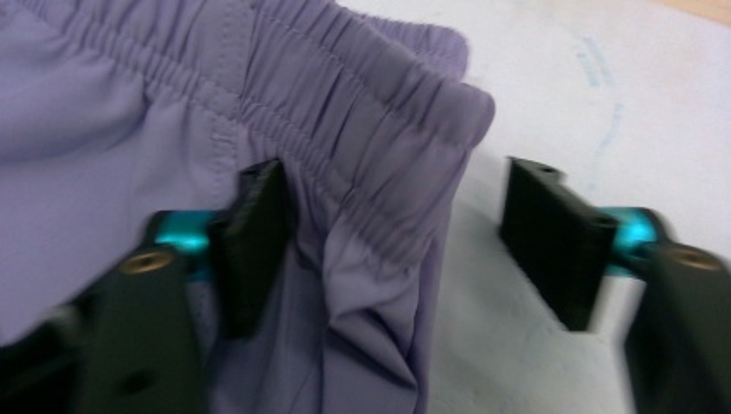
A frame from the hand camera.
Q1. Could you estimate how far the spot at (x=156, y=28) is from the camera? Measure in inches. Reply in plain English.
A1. Measured from the camera, the spot at (x=156, y=28) is 5.2 inches away.

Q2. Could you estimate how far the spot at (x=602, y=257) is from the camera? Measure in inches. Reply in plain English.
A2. Measured from the camera, the spot at (x=602, y=257) is 2.8 inches away.

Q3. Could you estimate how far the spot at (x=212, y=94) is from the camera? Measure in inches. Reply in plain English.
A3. Measured from the camera, the spot at (x=212, y=94) is 5.1 inches away.

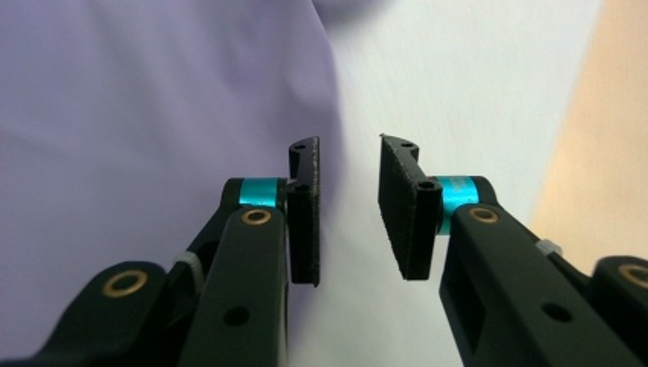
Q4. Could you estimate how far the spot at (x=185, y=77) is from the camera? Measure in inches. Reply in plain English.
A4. Measured from the camera, the spot at (x=185, y=77) is 6.7 inches away.

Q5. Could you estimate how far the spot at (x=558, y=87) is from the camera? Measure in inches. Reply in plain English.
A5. Measured from the camera, the spot at (x=558, y=87) is 7.2 inches away.

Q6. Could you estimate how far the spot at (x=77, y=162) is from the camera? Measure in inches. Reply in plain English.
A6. Measured from the camera, the spot at (x=77, y=162) is 6.3 inches away.

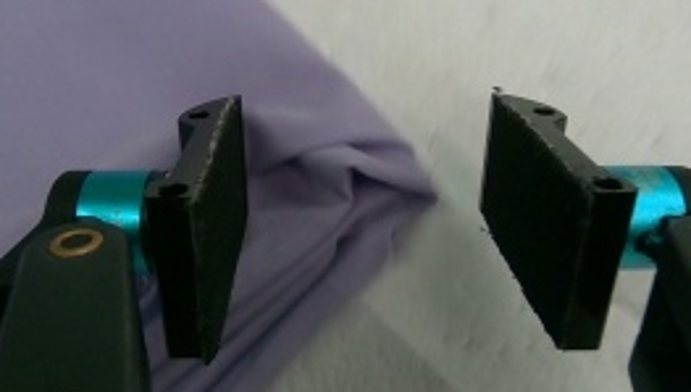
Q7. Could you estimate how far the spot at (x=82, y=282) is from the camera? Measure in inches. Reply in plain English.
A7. Measured from the camera, the spot at (x=82, y=282) is 2.5 inches away.

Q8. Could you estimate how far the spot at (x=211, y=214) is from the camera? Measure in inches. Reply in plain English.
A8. Measured from the camera, the spot at (x=211, y=214) is 3.4 inches away.

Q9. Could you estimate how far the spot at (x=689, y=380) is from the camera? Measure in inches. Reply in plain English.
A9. Measured from the camera, the spot at (x=689, y=380) is 2.6 inches away.

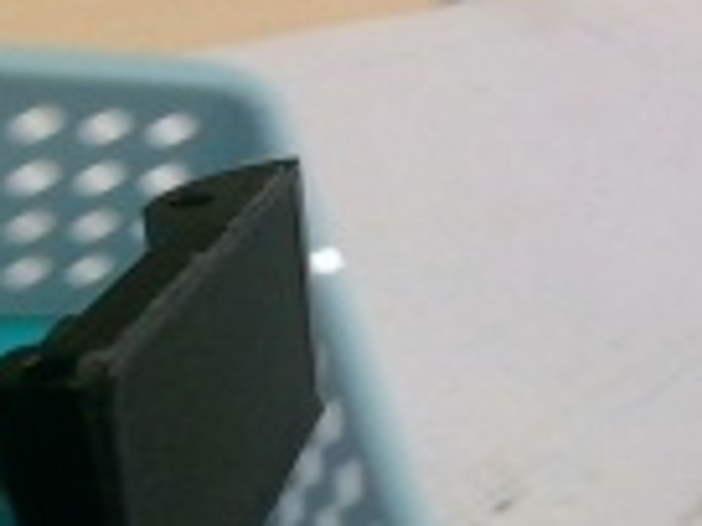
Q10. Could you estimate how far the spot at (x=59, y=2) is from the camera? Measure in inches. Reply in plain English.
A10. Measured from the camera, the spot at (x=59, y=2) is 17.8 inches away.

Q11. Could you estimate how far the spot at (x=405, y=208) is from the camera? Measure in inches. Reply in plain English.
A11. Measured from the camera, the spot at (x=405, y=208) is 15.7 inches away.

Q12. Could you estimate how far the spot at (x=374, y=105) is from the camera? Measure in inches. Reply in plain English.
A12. Measured from the camera, the spot at (x=374, y=105) is 17.3 inches away.

